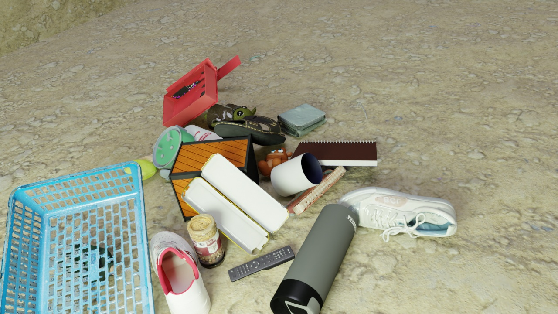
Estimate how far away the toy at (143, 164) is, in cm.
112.3
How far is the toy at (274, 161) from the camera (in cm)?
105.5
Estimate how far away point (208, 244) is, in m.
0.786
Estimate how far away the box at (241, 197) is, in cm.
84.1
